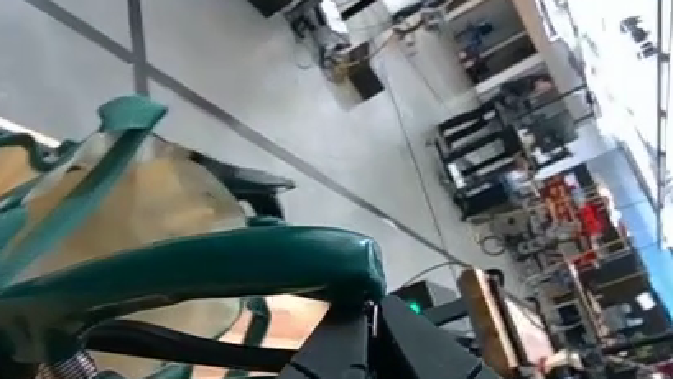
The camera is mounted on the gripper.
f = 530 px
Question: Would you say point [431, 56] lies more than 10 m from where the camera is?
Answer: nope

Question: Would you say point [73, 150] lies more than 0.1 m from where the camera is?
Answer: yep

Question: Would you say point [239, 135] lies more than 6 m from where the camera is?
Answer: nope

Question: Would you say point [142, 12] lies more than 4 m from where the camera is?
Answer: nope

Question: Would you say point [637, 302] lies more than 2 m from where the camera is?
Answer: yep

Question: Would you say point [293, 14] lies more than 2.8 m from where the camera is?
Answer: yep

